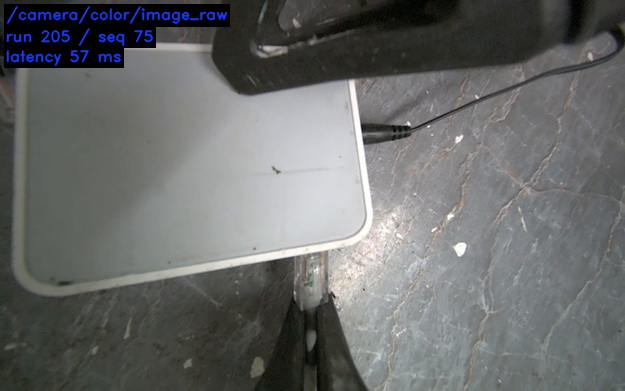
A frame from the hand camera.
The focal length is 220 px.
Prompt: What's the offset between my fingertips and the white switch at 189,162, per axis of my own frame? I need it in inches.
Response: left 1.6 inches / up 2.4 inches / forward 0.4 inches

